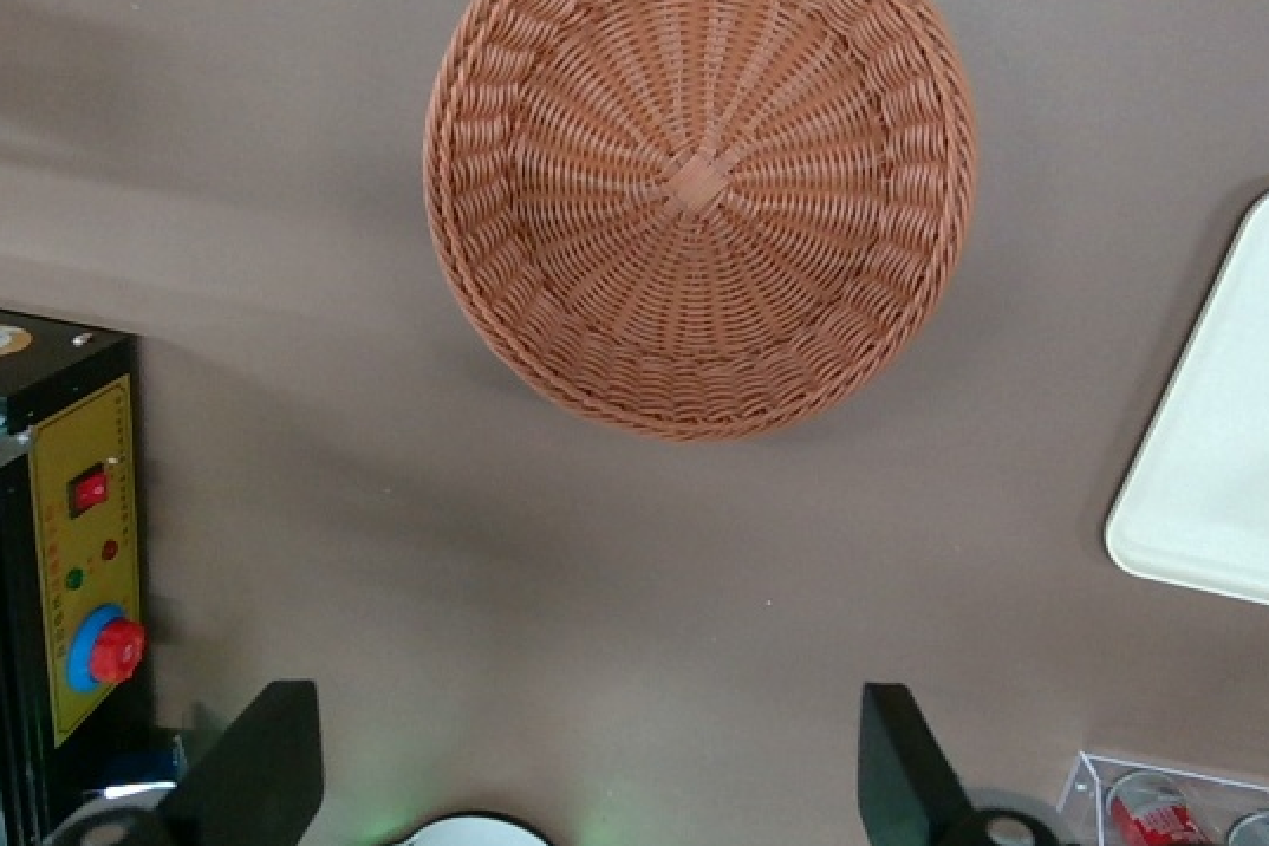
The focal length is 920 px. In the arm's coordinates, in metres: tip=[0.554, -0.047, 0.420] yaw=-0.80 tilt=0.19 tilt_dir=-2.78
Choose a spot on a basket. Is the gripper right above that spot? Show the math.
Basket: at (698, 142)
Where the gripper would land: (692, 262)
Gap right in the image ≈ 0.004 m
Gap up in the image ≈ 0.069 m
Image right, in the arm's axes = (cos(yaw), sin(yaw)) = (cos(-0.80), sin(-0.80)) = (0.697, -0.717)
Image up, in the arm's axes = (-sin(yaw), cos(yaw)) = (0.717, 0.697)
Move = gap right × image right + gap up × image up = 0.004 × (0.697, -0.717) + 0.069 × (0.717, 0.697) = (0.052, 0.045) m
Target = tip + move = (0.554, -0.047) + (0.052, 0.045) = (0.606, -0.002) m
Distance to move = √(0.052² + 0.045²) = 0.069 m
Lined up (within 0.02 m)? 0.069 ≥ 0.02, so no
